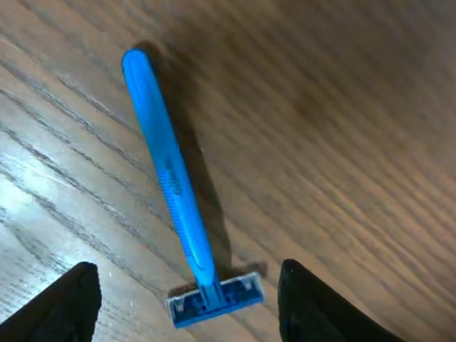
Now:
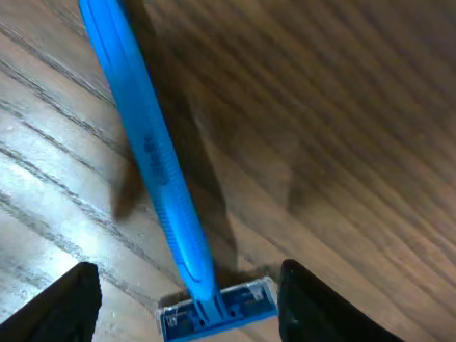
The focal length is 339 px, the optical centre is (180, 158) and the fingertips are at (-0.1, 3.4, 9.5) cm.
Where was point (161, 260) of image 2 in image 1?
[172, 258]
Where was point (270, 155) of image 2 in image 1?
[257, 174]
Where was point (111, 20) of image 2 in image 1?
[145, 79]
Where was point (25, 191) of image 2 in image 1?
[67, 200]
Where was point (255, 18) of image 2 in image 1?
[245, 74]
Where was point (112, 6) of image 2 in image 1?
[146, 69]
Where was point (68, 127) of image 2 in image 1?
[104, 151]
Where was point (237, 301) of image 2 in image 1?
[232, 291]
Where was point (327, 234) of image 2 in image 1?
[302, 237]
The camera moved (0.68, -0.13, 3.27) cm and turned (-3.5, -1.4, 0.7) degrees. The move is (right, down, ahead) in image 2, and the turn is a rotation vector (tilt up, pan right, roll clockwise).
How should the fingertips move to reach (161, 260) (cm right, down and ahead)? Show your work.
Match in image 1: (172, 258)
Lens distortion: small
Corrected for the turn = (172, 258) rotated by (3.5, 1.4, -0.7) degrees = (181, 236)
Disparity in y = 236 - 260 = -24 px
Pixels from centre = 236 - 158 = 78 px
Depth = (focal length * move down - pixels from centre * move ahead) / disparity = (339 * (-0.13) - 78 * 3.27) / (-24) = (-44.07 - 255.06) / (-24) = -299.13 / (-24) = 12.5 cm
Right of the camera = (x - centre x) * depth / focal length = (161 - 180) * 12.5 / 339 = -0.7 cm
Down from the camera = (y - centre y) * depth / focal length = (260 - 158) * 12.5 / 339 = 3.8 cm
From the fingertips = (right, down, depth) - fingertips = (-0.7, 3.8, 12.5) - (-0.1, 3.4, 9.5) = (-0.6, 0.4, 3.0) cm
Would the fingertips close on that exact spot? no
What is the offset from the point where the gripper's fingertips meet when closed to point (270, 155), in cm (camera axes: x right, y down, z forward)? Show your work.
Match in image 1: (257, 174)
Lens distortion: small
Corrected for the turn = (257, 174) rotated by (3.5, 1.4, -0.7) degrees = (266, 152)
Disparity in x = 266 - 270 = -4 px, too small to triangulate
Depth by eye ~ 10.7 cm
Right of the camera = (x - centre x) * depth / focal length = (270 - 180) * 10.7 / 339 = 2.8 cm
Down from the camera = (y - centre y) * depth / focal length = (155 - 158) * 10.7 / 339 = -0.1 cm
From the fingertips = (right, down, depth) - fingertips = (2.8, -0.1, 10.7) - (-0.1, 3.4, 9.5) = (2.9, -3.5, 1.2) cm
Would the fingertips close on that exact spot? no
